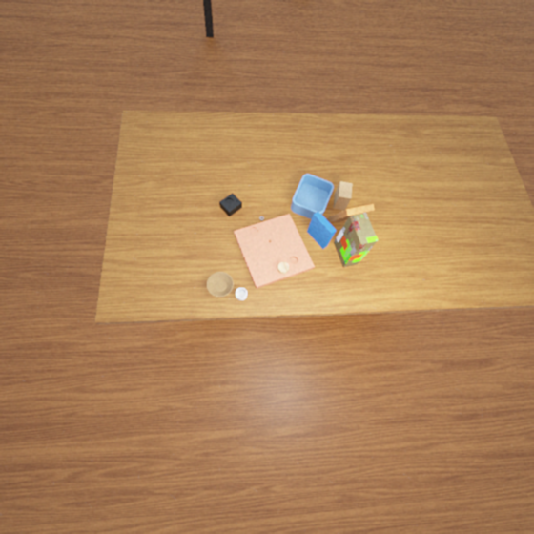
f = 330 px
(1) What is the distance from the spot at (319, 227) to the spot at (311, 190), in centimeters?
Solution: 22.6 cm.
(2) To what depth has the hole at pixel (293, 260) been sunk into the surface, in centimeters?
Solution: 0.8 cm.
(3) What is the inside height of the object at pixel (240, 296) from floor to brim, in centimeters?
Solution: 2.0 cm.
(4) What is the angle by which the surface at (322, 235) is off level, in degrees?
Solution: 90°.
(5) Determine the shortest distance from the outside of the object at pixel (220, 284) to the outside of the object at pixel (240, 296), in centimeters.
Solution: 1.4 cm.
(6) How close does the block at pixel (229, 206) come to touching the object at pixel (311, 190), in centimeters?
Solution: 17.9 cm.
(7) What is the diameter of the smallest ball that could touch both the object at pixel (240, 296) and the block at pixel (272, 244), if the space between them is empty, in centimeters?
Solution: 3.6 cm.
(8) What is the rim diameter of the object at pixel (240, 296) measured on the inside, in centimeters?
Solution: 3.0 cm.
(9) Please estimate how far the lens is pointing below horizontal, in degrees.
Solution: 68°.
